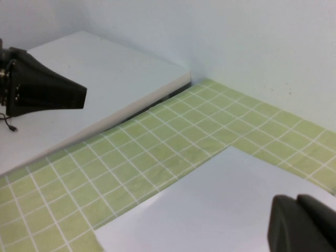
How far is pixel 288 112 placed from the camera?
2.078 feet

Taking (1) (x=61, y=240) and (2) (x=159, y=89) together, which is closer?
(1) (x=61, y=240)

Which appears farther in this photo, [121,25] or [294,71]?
[121,25]

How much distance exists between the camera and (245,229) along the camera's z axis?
0.437 m

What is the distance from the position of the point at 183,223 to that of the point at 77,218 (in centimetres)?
17.0

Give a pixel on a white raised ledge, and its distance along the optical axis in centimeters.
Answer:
(131, 73), 90.3 centimeters

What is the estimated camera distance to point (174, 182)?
0.535m

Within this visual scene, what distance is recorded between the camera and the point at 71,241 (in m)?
0.473

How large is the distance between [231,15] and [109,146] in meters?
0.350

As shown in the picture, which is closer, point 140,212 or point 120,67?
point 140,212

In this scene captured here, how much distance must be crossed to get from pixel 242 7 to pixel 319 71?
0.179 m

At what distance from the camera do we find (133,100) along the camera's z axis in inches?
30.89

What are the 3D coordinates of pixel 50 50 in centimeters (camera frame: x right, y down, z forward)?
(-41.6, -29.7, 115.1)

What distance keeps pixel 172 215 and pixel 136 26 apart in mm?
608

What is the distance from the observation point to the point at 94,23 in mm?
1079

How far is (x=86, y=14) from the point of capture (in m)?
1.089

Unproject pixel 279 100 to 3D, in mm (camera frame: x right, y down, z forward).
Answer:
(223, -63, 633)

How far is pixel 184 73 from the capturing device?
2.801ft
